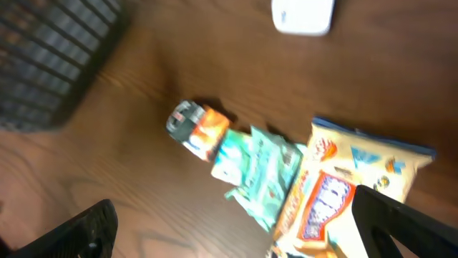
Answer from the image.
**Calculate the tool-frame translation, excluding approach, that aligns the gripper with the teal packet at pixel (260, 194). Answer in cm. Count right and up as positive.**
4.0, -12.5

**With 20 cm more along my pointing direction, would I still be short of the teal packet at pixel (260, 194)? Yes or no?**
no

